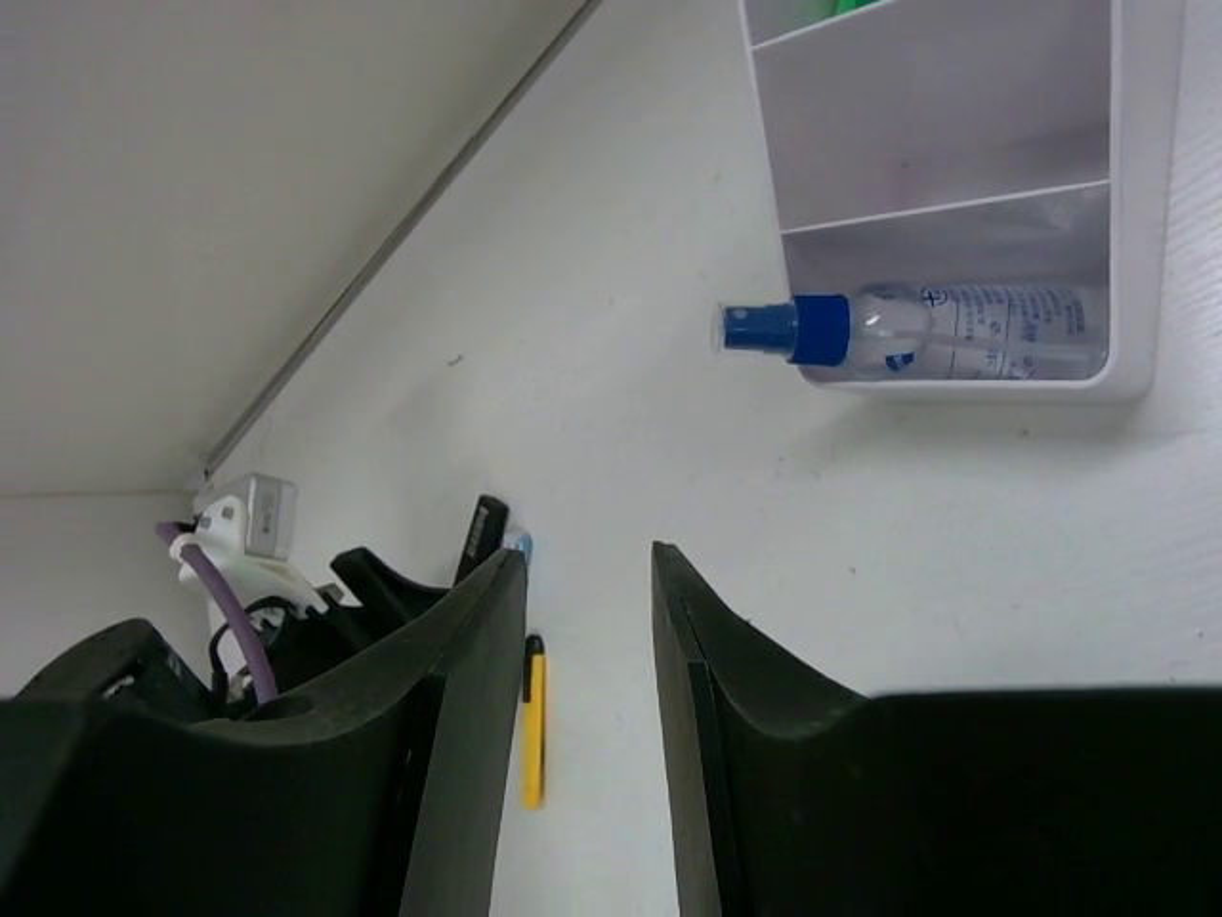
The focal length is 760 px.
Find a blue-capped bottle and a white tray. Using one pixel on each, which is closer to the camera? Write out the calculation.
Blue-capped bottle: at (892, 329), depth ≈ 23.3 cm
White tray: at (951, 138), depth ≈ 27.1 cm
Compare the depths: 23.3 < 27.1
Closer to the camera: blue-capped bottle
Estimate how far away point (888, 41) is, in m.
0.211
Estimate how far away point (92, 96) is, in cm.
41.5
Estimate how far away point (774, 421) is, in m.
0.348
